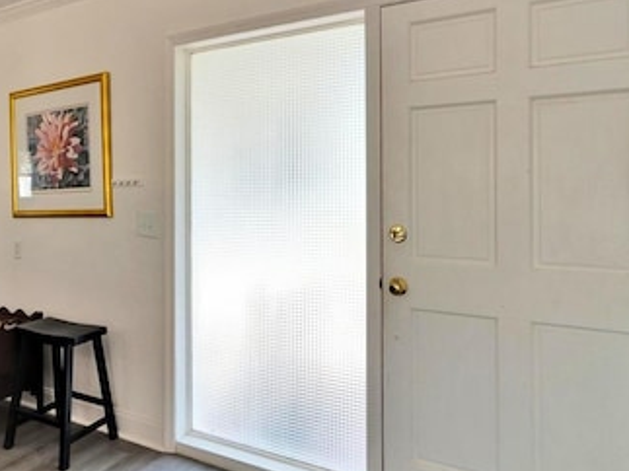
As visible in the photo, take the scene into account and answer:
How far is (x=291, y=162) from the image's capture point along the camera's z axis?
238 cm

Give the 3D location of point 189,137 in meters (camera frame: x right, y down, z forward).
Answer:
(-0.63, -0.49, 2.57)

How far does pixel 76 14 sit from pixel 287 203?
1.64 meters

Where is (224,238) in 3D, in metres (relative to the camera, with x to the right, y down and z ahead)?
(-0.45, 0.01, 2.58)

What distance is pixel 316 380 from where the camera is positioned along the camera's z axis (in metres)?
2.43

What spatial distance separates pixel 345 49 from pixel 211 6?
683 millimetres

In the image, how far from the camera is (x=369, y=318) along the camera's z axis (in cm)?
218

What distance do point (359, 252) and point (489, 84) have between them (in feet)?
2.64

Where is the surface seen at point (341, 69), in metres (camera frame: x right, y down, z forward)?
(0.10, -0.70, 2.23)

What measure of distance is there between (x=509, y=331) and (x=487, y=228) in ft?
1.16

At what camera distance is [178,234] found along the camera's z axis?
2.55 metres

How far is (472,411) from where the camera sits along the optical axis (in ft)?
6.75

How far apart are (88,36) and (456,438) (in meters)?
2.58

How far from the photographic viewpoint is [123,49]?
262 centimetres

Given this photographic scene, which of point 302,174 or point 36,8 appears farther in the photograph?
point 36,8

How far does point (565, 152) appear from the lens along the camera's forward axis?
1864 mm

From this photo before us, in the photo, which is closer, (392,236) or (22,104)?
(392,236)

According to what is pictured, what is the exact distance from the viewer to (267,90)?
7.85 ft

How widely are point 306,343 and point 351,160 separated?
2.71 feet

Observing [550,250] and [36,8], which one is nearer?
[550,250]

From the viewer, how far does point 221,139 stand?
253 centimetres

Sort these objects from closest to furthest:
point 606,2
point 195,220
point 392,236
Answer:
point 606,2 → point 392,236 → point 195,220

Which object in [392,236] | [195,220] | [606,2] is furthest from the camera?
[195,220]
